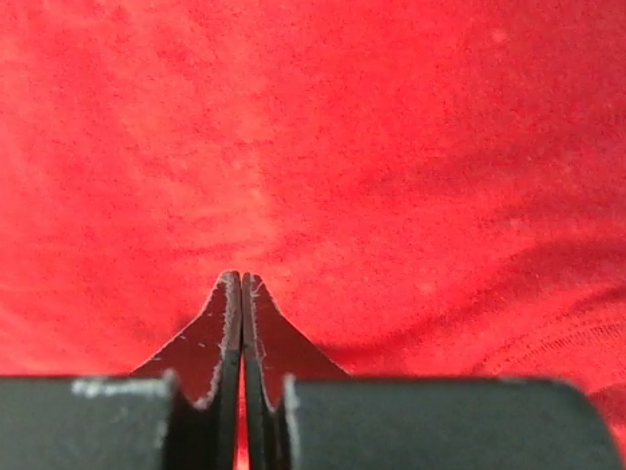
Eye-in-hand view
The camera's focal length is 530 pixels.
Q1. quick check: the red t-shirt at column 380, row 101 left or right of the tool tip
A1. right

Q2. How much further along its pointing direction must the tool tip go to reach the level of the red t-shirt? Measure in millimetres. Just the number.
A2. 36

